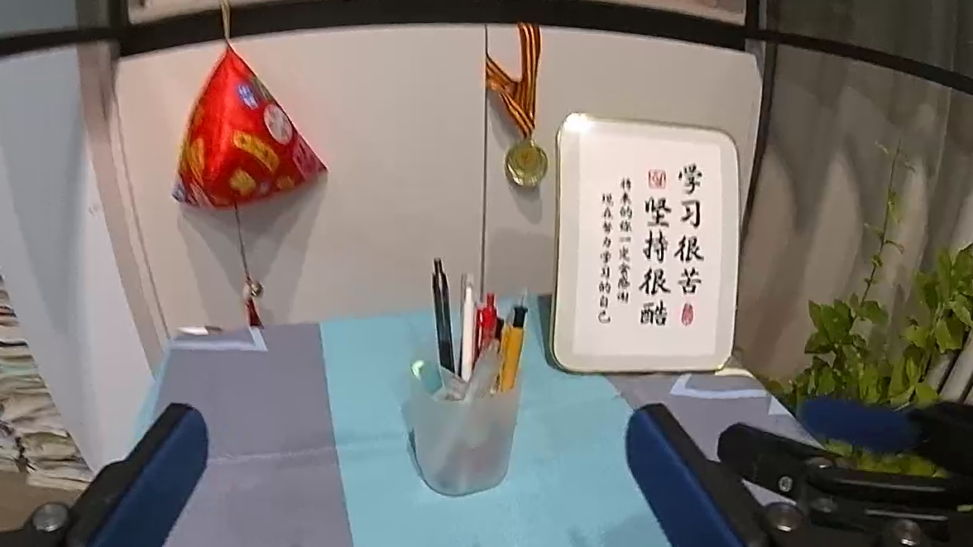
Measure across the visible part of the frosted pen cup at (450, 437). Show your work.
Physical span: about 6.9 cm
Opposite edges: (410, 434), (511, 443)
Span in the image = sqrt((511 - 410)^2 + (443 - 434)^2) = 101 px
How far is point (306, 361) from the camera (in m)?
0.483
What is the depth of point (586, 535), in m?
0.296
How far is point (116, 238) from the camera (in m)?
0.622
